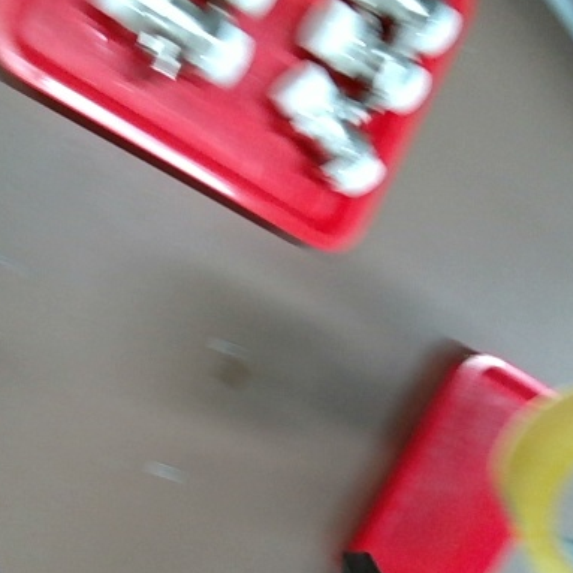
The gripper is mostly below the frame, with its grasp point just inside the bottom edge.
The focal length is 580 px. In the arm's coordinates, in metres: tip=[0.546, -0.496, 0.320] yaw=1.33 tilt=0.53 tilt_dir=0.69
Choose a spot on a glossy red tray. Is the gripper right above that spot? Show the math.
Glossy red tray: at (223, 138)
Going straight down, the gripper lands at: (11, 282)
Gap right in the image ≈ 0.177 m
Gap up in the image ≈ 0.096 m
Image right, in the arm's axes = (cos(yaw), sin(yaw)) = (cos(1.33), sin(1.33)) = (0.238, 0.971)
Image up, in the arm's axes = (-sin(yaw), cos(yaw)) = (-0.971, 0.238)
Move = gap right · image right + gap up · image up = 0.177 · (0.238, 0.971) + 0.096 · (-0.971, 0.238) = (-0.051, 0.195) m
Target = tip + move = (0.546, -0.496) + (-0.051, 0.195) = (0.495, -0.301) m
Length of the move = √((-0.051)² + 0.195²) = 0.202 m
Lined up (within 0.02 m)? 0.202 ≥ 0.02, so no
